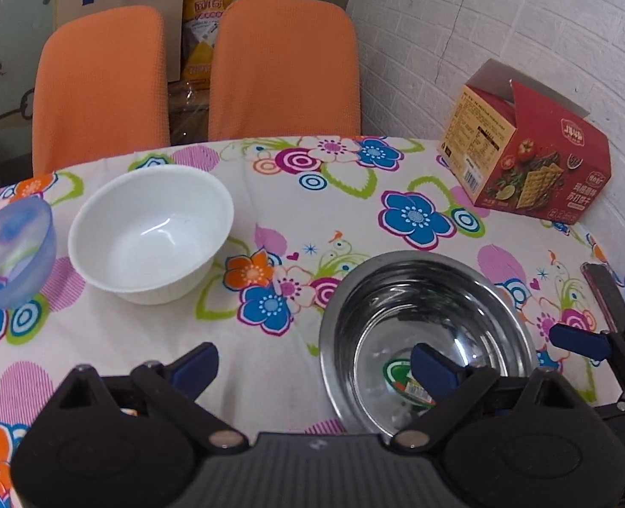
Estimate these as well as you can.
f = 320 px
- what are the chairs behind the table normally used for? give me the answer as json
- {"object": "chair", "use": "sitting on"}
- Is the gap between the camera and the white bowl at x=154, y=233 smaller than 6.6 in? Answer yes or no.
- no
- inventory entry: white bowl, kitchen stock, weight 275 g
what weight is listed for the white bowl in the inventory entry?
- 275 g
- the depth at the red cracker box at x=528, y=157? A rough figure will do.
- The camera is 11 in from the red cracker box at x=528, y=157.
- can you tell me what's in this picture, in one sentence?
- a black gripper is over a table with a colorful flowery tablecloth, with a few bowls and a red box on it and two orange chairs behind.
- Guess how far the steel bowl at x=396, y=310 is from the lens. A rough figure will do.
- Around 7 in.
